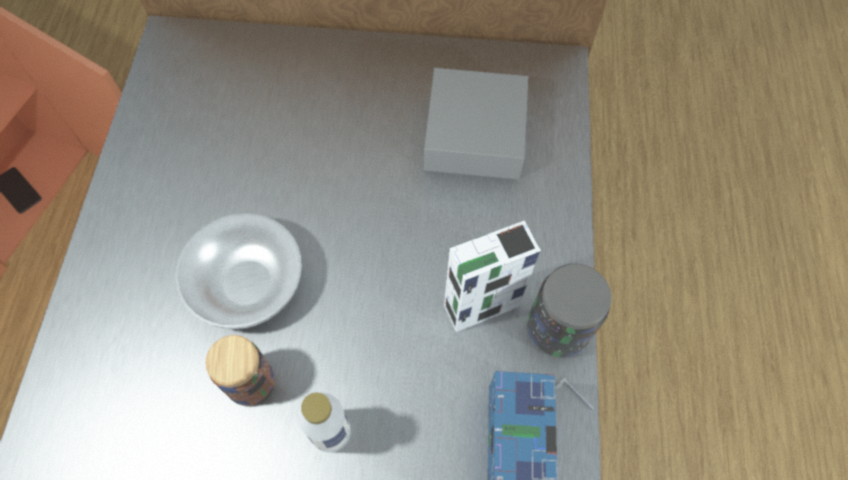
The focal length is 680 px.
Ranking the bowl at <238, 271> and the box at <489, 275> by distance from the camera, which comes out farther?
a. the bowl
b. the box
a.

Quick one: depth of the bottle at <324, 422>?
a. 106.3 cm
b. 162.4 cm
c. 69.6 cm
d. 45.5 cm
c.

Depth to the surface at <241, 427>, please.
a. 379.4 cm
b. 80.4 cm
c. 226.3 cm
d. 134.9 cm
b.

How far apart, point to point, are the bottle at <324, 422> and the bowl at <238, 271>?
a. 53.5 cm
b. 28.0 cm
b.

